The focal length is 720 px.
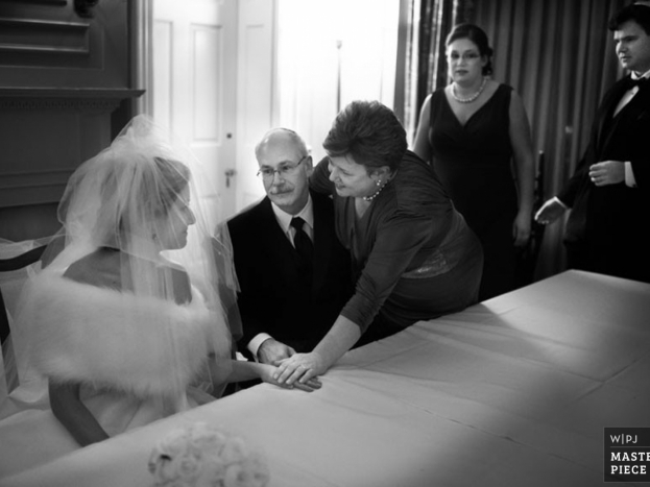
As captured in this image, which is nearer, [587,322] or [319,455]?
[319,455]

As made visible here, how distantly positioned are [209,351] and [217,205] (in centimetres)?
46

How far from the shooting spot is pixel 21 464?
1.59 meters

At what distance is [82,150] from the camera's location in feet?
14.7

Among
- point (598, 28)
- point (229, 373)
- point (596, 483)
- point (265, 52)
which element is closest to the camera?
point (596, 483)

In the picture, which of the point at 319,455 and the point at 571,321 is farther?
the point at 571,321

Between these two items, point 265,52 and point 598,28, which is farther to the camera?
point 265,52

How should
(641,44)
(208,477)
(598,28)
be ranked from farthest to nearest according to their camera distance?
(598,28) → (641,44) → (208,477)

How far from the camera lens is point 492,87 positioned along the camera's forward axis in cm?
355

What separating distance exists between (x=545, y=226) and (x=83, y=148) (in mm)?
2903

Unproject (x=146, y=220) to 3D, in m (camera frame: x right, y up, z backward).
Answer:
(-0.44, 0.06, -1.76)

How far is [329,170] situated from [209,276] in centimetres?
59

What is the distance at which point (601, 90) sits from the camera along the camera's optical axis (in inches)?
171

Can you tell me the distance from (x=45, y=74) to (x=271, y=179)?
2682 millimetres

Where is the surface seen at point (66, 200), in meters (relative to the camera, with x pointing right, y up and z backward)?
(-0.67, 0.11, -1.86)

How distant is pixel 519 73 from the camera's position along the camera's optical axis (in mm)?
4633

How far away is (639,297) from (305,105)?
3.31 metres

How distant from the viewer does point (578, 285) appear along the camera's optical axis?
276 cm

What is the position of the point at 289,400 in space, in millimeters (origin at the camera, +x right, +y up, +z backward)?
(-78, -347, -1587)

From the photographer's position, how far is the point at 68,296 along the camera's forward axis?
168 centimetres

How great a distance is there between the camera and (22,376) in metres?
1.86

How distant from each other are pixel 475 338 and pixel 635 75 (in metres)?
1.64

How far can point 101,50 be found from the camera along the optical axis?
4569 mm
